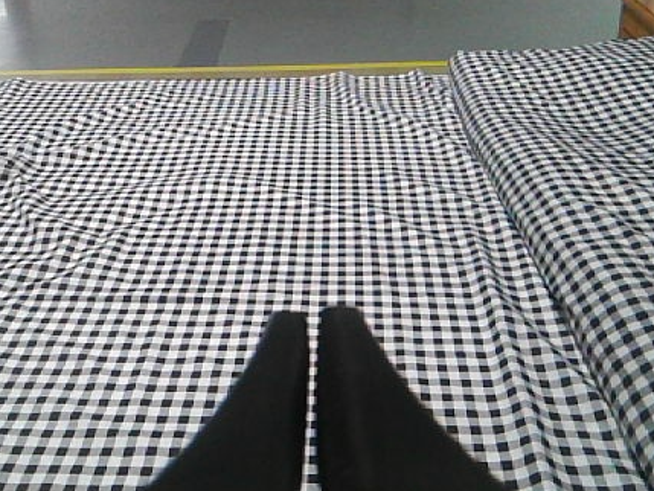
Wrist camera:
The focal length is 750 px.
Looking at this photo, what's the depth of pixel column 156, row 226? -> 1015 mm
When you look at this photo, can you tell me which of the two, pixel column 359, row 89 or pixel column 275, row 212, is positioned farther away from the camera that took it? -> Pixel column 359, row 89
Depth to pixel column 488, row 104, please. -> 1227 mm
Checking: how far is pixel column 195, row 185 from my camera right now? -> 1112 mm
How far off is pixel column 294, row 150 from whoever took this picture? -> 1211 mm
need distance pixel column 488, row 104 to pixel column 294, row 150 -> 327 mm
